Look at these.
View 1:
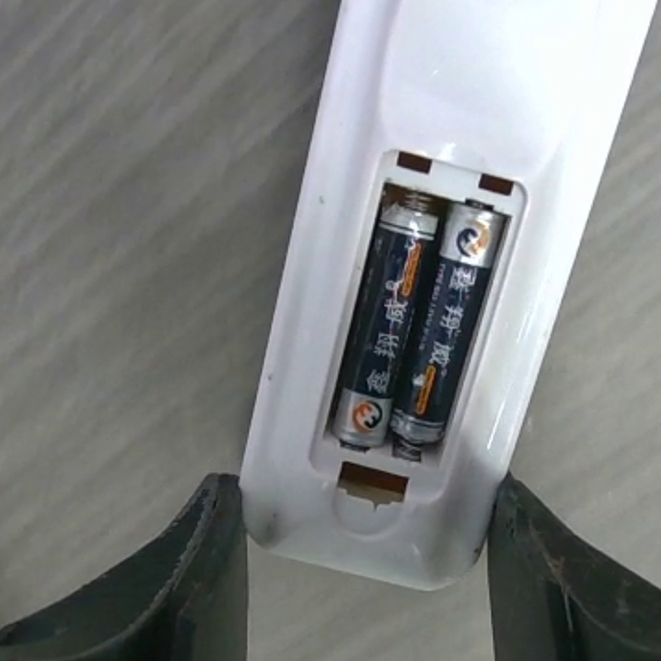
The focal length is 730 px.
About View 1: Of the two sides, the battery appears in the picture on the right.
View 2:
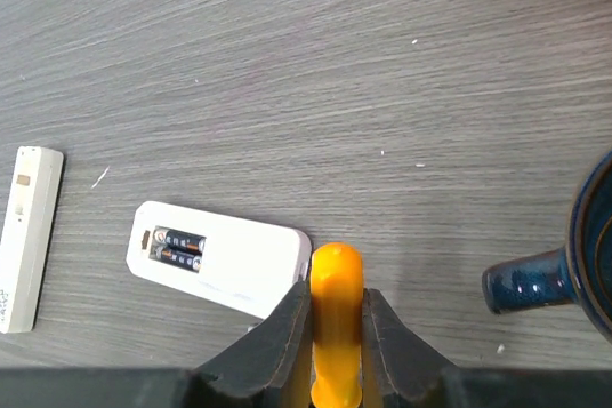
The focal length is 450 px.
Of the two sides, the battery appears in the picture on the left.
